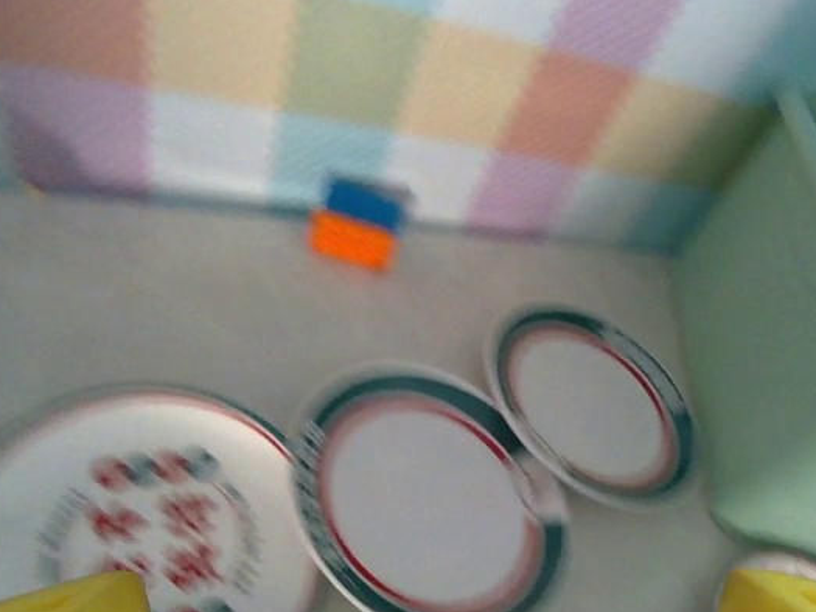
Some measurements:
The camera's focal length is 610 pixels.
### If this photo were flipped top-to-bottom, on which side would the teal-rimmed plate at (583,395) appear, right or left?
right

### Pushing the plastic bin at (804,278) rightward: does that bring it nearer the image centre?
no

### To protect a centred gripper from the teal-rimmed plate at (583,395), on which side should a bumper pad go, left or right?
right

